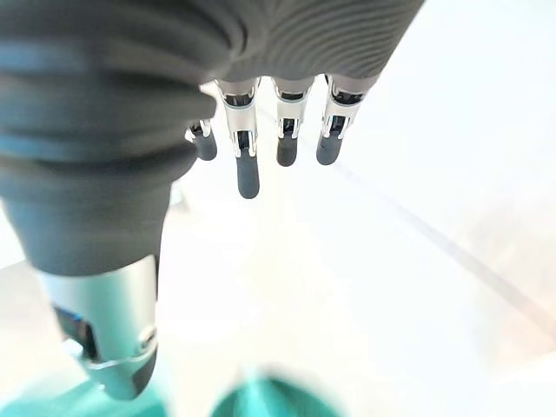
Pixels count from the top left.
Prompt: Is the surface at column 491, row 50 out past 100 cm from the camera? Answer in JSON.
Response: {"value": false}

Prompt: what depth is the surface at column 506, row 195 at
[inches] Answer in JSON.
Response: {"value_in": 19.4}

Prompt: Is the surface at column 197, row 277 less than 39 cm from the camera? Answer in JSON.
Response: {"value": false}

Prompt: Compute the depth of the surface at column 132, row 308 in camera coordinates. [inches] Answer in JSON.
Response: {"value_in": 2.8}

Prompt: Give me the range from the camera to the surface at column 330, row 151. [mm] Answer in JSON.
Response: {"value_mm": 173}

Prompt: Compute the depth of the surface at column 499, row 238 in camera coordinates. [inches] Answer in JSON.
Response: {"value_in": 20.3}

